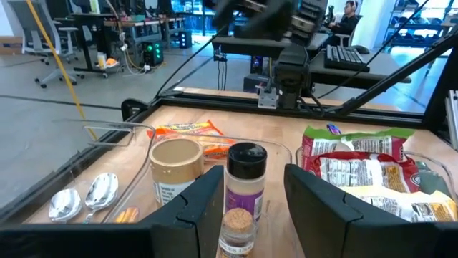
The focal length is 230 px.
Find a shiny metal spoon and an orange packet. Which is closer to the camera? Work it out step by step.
Shiny metal spoon: at (101, 197), depth ≈ 32.1 cm
Orange packet: at (215, 145), depth ≈ 43.0 cm
Depths: 32.1 < 43.0
Closer: shiny metal spoon
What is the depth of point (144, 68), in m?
4.133
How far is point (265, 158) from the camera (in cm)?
25.0
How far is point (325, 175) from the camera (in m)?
0.248
